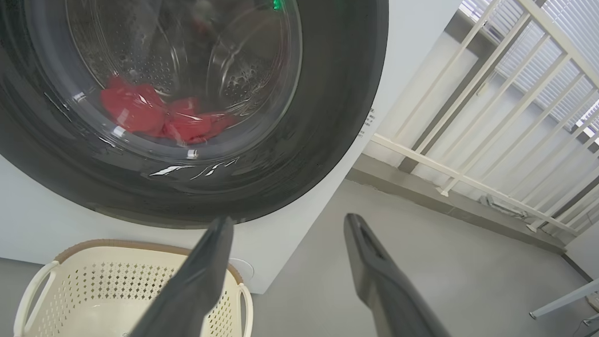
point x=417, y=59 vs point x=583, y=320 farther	point x=583, y=320
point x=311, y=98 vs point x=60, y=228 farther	point x=60, y=228
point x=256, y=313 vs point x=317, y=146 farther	point x=256, y=313
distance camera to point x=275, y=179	15.7 in
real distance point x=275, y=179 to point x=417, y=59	9.9 in
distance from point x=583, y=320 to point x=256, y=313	65.8 in
